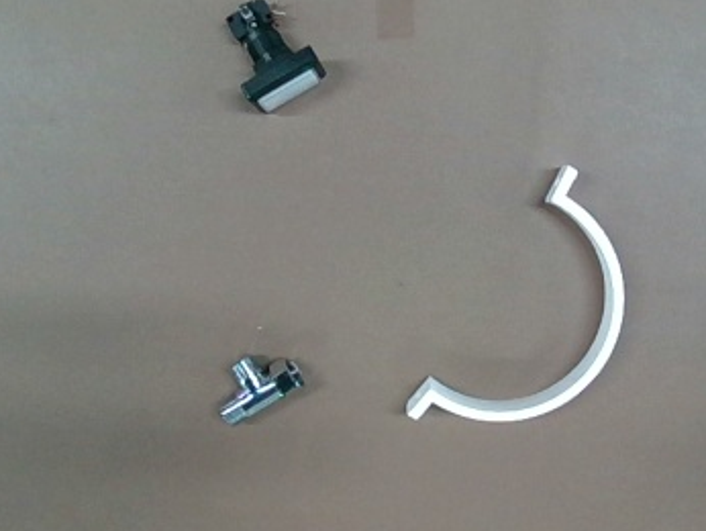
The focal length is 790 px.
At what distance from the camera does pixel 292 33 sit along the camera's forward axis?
52.6 cm

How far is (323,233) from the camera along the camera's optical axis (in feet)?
1.761

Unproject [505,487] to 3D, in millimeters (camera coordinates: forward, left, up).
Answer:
(545, -108, -157)

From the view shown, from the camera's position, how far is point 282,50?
0.512m

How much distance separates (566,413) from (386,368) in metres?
0.129

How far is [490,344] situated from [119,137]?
0.284 meters

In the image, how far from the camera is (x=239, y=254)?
1.776ft

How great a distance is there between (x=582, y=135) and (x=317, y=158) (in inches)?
6.93

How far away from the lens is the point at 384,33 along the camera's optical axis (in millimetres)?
522

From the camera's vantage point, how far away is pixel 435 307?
536mm

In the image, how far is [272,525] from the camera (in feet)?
1.830

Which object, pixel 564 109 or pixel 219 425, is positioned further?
pixel 219 425

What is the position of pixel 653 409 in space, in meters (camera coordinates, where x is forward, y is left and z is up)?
(0.534, -0.210, -0.100)

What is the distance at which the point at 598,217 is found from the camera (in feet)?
1.721

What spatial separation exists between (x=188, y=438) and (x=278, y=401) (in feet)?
0.227

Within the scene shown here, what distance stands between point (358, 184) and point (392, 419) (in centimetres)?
16.3

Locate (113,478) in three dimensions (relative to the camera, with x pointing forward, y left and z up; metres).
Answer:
(0.561, 0.169, -0.151)

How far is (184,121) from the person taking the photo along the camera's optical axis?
53.6cm

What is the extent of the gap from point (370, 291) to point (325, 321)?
37 mm
